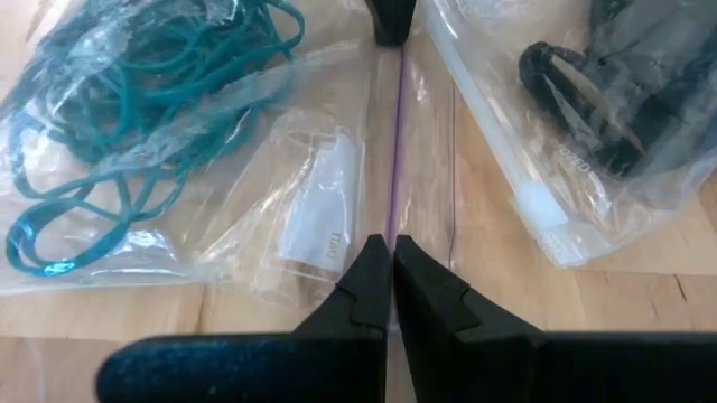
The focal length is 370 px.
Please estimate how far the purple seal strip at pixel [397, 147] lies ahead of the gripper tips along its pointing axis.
2.4 centimetres

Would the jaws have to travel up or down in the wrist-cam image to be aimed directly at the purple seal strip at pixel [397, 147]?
up

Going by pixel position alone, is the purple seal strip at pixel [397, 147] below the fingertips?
no

